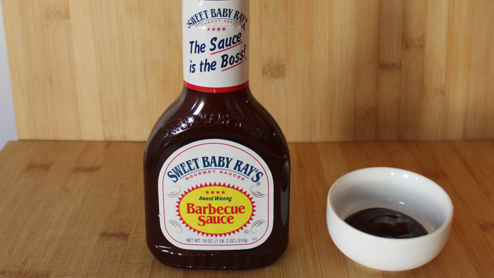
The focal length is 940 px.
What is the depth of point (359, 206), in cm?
69.5
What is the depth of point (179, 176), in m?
0.629
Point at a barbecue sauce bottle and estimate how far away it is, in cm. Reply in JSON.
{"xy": [215, 147], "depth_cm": 62.0}
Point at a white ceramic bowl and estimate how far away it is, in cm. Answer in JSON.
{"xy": [396, 199], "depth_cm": 69.5}
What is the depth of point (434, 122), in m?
0.852
